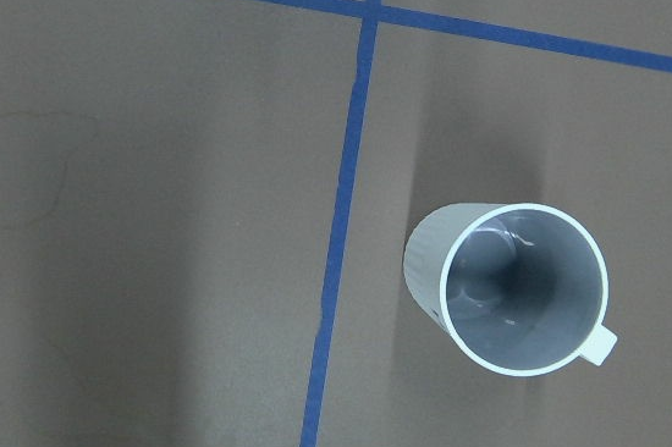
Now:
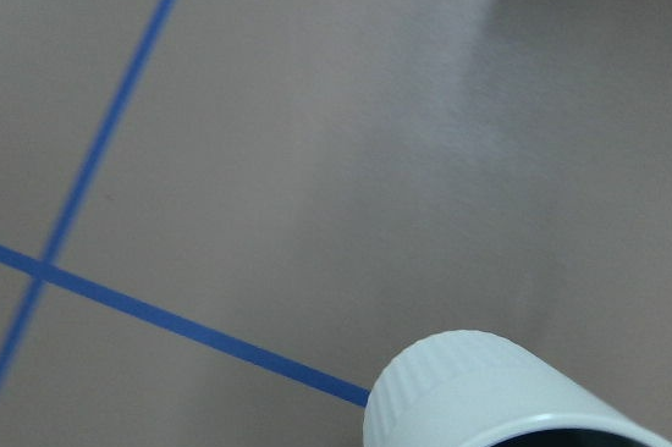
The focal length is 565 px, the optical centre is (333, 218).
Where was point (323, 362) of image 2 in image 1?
out of view
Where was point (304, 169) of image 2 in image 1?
out of view
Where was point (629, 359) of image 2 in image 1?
out of view
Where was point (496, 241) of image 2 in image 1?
out of view
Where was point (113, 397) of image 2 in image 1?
out of view
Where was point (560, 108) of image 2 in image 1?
out of view
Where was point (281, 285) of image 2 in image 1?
out of view
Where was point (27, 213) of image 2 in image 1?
out of view
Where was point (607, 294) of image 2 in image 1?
out of view
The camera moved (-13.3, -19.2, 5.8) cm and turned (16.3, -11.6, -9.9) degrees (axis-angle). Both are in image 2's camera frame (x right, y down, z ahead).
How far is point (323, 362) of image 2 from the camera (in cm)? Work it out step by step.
In image 1: out of view, so can't triangulate
Depth ≈ 34.2 cm
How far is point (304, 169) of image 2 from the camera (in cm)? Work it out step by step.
In image 1: out of view, so can't triangulate
Depth ≈ 36.8 cm
